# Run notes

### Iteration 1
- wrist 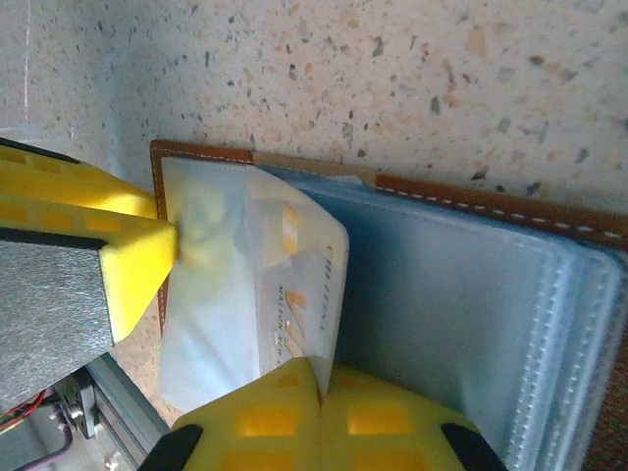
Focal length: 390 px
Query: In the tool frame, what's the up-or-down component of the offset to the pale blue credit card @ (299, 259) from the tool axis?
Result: Up: 29 millimeters.

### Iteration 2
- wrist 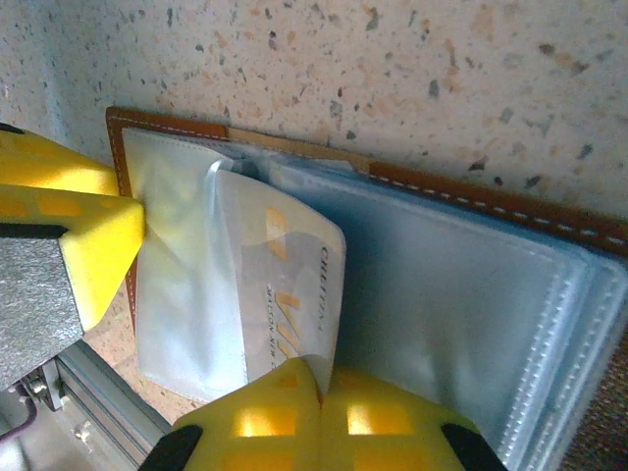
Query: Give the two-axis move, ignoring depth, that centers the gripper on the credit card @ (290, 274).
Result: Left: 7 millimeters, up: 27 millimeters.

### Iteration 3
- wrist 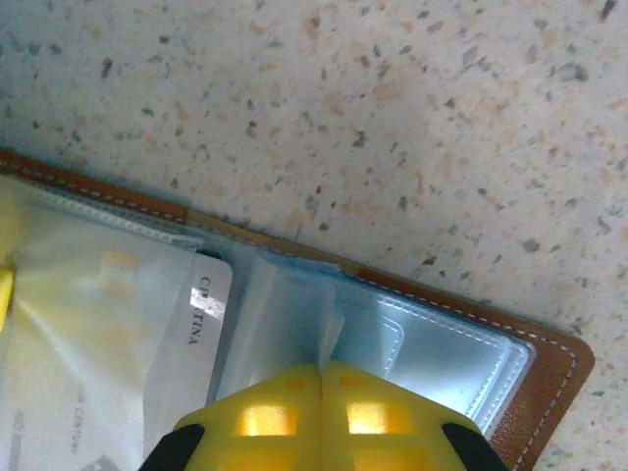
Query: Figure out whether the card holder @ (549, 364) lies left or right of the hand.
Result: Right.

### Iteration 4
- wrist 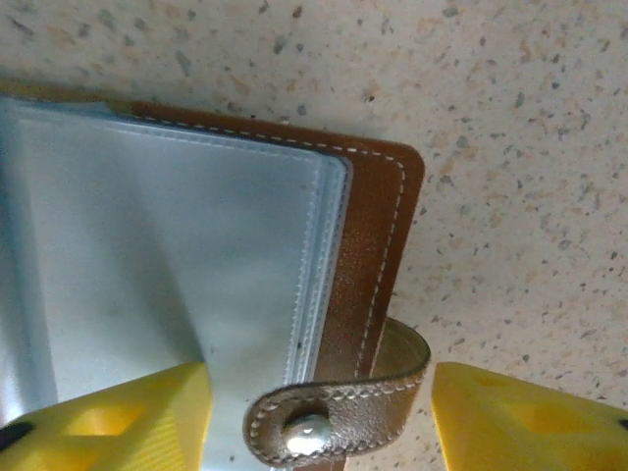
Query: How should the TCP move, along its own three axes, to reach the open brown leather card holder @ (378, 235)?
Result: Right: 12 millimeters, up: 36 millimeters, forward: 7 millimeters.

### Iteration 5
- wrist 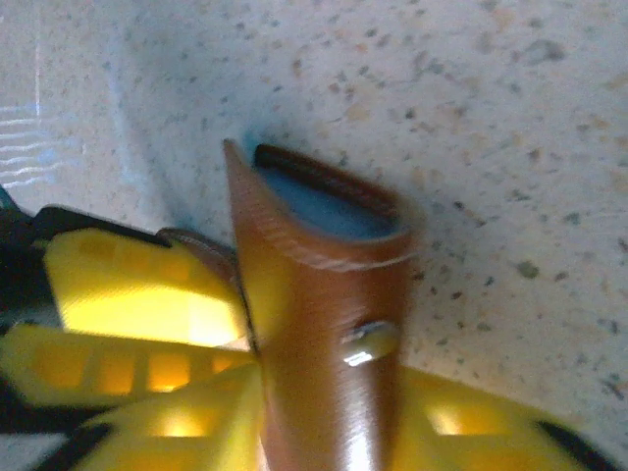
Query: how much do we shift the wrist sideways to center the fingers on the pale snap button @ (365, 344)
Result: Right: 8 millimeters.

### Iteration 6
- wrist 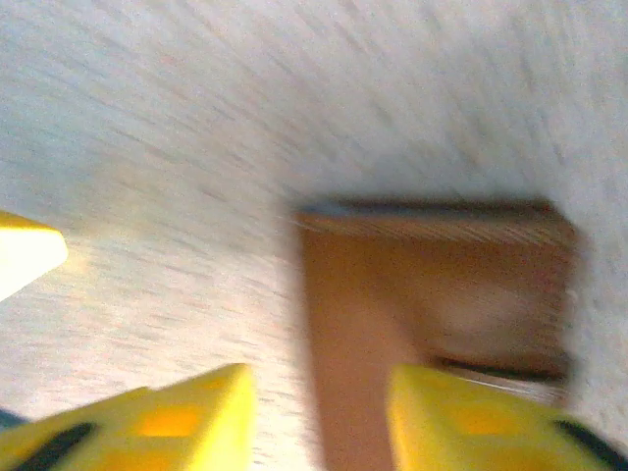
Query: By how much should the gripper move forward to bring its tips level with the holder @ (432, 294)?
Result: Approx. 30 millimeters.
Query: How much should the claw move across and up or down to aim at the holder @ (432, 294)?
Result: Right: 34 millimeters, up: 5 millimeters.
